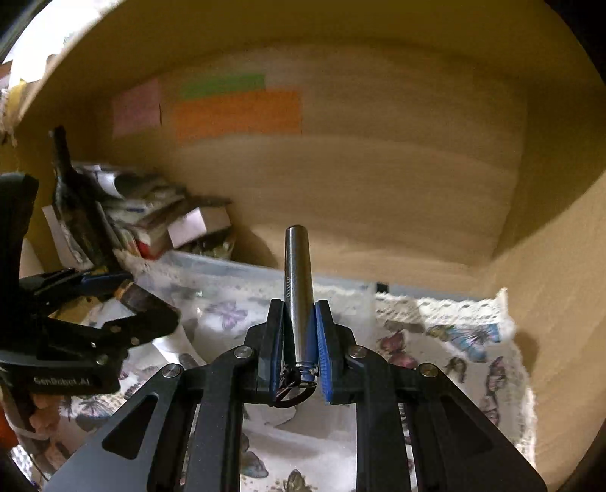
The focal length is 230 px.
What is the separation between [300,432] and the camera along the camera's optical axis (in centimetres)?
16.1

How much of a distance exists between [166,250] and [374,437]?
1.180ft

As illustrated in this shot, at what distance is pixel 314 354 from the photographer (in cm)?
9.6

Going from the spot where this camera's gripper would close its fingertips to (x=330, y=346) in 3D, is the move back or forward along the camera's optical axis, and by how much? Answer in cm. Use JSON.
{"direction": "back", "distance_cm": 4.7}

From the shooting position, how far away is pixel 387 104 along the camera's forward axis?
0.722ft

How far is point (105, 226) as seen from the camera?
0.858 ft

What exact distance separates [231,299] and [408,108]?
33.3 cm

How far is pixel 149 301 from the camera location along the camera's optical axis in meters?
0.150

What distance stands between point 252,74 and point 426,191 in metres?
0.272

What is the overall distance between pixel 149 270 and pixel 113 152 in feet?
0.929

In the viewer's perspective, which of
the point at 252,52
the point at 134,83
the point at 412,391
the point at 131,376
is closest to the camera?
the point at 412,391

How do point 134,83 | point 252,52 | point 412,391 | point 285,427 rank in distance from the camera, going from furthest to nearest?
1. point 134,83
2. point 252,52
3. point 285,427
4. point 412,391

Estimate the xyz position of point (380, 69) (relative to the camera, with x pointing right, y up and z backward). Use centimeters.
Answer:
(9.6, 21.0, -19.7)

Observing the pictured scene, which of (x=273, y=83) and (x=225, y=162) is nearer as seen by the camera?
(x=273, y=83)

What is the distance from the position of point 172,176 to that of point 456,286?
0.516m

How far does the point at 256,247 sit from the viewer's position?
1.245ft

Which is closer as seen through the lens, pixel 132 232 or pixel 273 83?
pixel 273 83

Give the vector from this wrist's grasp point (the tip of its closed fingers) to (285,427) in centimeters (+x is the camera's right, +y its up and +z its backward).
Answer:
(-1.1, -12.1, -3.5)

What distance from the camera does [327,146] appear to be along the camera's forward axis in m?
0.270

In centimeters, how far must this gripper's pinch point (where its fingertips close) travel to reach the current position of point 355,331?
15.7

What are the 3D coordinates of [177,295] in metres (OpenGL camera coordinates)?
(-0.172, -0.063, -0.301)

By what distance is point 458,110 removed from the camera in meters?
0.193

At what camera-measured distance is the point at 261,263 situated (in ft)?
1.289

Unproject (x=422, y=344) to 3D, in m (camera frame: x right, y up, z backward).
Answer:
(0.149, -0.111, -0.233)

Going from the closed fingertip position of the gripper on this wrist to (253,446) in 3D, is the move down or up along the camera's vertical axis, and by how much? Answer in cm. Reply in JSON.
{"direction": "down", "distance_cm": 13.3}

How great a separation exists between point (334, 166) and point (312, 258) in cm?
14.7

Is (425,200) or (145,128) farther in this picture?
(145,128)
